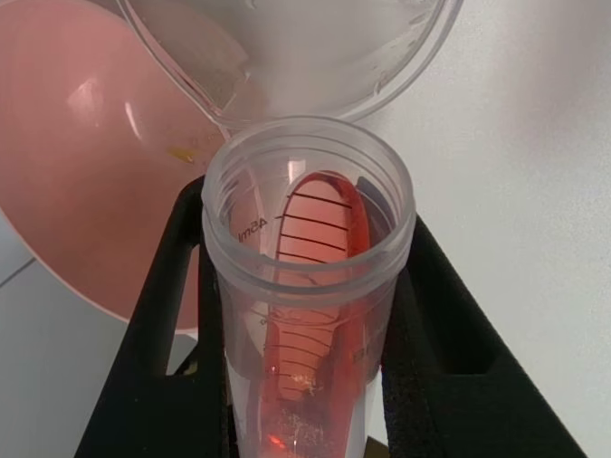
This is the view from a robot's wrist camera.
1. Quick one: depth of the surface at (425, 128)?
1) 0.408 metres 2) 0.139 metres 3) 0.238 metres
3
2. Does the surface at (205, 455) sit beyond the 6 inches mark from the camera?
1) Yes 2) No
2
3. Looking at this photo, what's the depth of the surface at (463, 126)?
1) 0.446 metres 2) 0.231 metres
2
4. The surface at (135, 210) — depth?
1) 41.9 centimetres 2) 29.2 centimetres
2
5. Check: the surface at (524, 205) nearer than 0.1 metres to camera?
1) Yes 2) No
2
